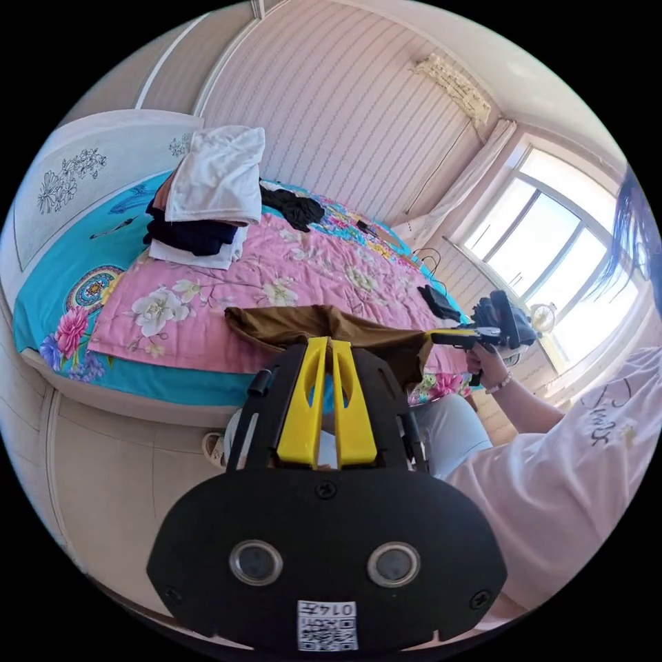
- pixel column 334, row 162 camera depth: 1.470 meters
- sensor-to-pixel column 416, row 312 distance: 0.857 meters
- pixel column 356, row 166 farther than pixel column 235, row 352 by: 1.167 meters
